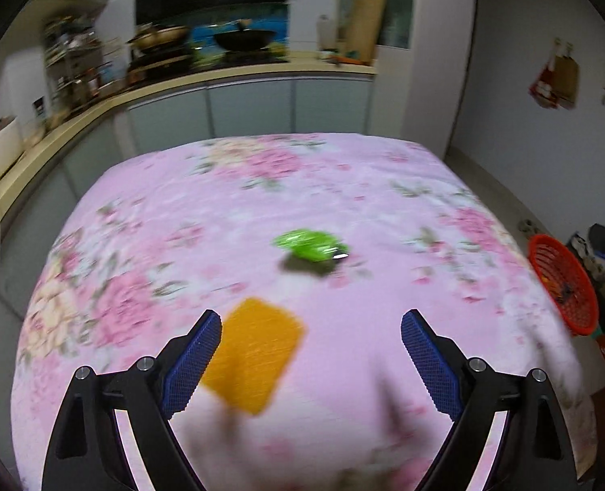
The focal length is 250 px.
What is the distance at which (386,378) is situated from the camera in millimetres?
153

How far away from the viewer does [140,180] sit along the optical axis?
311mm

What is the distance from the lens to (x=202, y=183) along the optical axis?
1.010 ft

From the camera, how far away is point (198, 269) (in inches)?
8.57

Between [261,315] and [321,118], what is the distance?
1.07 m

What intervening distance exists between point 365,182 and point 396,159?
0.350 feet

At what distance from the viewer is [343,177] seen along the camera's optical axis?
32.6 cm

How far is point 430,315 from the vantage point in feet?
0.61

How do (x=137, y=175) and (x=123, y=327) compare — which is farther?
(x=137, y=175)

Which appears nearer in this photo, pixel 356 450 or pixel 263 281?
pixel 356 450

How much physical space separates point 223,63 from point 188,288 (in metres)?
1.16

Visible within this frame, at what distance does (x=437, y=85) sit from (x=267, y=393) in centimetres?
112.5

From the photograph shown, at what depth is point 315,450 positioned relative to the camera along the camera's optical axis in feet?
0.39

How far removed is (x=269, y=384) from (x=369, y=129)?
1.23 meters

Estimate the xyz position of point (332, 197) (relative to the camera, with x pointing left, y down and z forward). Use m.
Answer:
(-0.036, -0.058, 0.296)

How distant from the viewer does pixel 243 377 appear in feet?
0.50

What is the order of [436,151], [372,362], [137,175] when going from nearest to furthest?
[372,362] < [137,175] < [436,151]

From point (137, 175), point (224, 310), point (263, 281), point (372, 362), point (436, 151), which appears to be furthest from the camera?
point (436, 151)

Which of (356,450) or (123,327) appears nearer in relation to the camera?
(356,450)

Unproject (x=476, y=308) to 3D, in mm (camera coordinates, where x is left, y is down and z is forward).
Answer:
(-164, 59, 188)

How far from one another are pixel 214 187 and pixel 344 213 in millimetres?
169

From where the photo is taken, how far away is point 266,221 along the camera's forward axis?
0.868ft

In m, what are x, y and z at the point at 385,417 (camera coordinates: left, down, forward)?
(-0.056, 0.117, 0.133)
